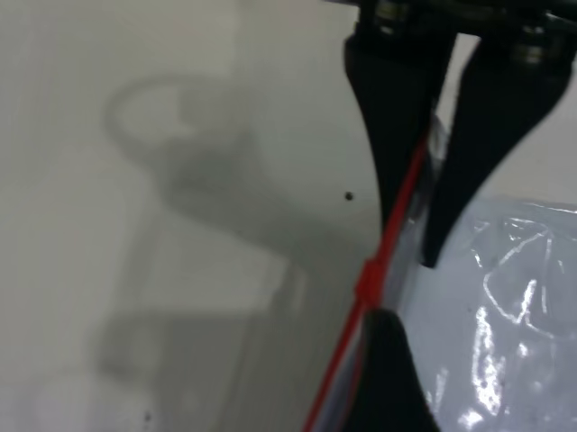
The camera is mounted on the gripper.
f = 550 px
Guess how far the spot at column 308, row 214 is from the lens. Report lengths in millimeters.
about 285 mm
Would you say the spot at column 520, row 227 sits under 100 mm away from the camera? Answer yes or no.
no
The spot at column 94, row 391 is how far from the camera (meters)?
about 0.250 m
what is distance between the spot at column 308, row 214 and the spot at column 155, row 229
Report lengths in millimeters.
about 77 mm
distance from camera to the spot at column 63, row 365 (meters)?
about 0.250 m
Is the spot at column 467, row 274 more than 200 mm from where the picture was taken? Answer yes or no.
yes
